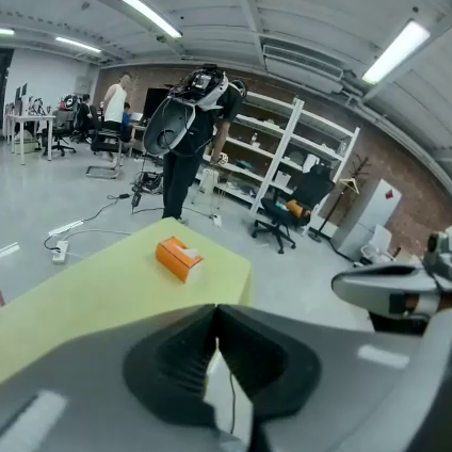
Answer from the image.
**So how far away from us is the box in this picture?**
roughly 50.3cm

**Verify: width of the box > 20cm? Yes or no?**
no

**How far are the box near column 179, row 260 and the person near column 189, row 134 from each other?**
roughly 98.7cm

